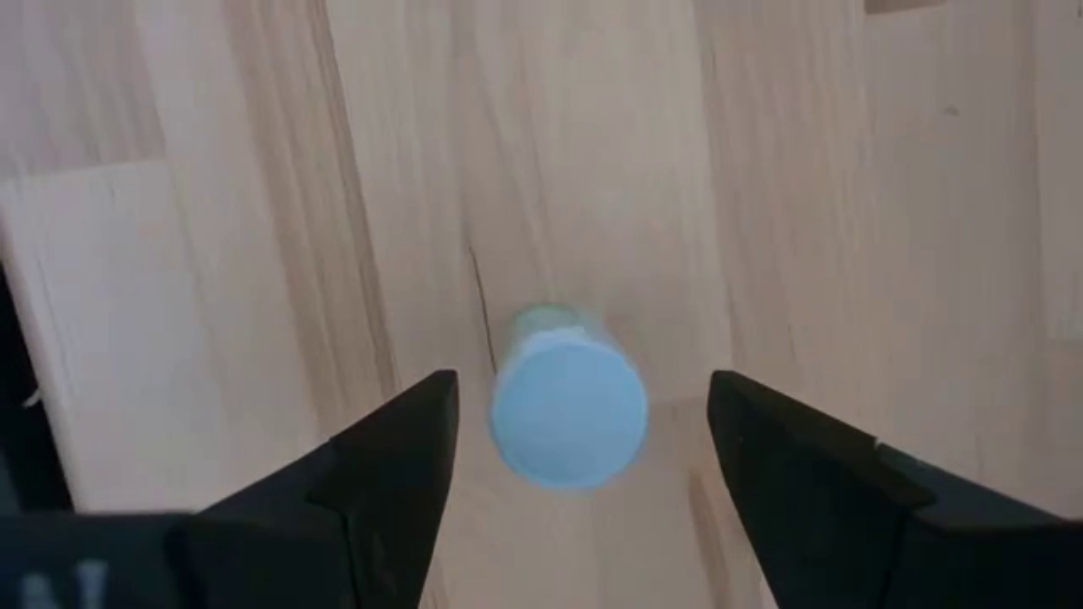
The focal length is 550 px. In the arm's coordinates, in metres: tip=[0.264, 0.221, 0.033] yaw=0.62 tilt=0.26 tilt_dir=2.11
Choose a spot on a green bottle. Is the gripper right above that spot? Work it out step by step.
Green bottle: pixel (567, 398)
Going straight down, the gripper lands at: (595, 397)
Offset right in the image: about -0.007 m
Offset up in the image: about 0.005 m
Image right, in the arm's axes = (cos(yaw), sin(yaw)) = (cos(0.62), sin(0.62)) = (0.814, 0.581)
Image up, in the arm's axes = (-sin(yaw), cos(yaw)) = (-0.581, 0.814)
Move = offset right * image right + offset up * image up = -0.007 * (0.814, 0.581) + 0.005 * (-0.581, 0.814) = (-0.009, 0.000) m
New position = tip + move = (0.264, 0.221) + (-0.009, 0.000) = (0.255, 0.221) m
Length of the move = sqrt((-0.009)^2 + 0.000^2) = 0.009 m
Lined up (within 0.02 m)? 0.009 < 0.02, so yes
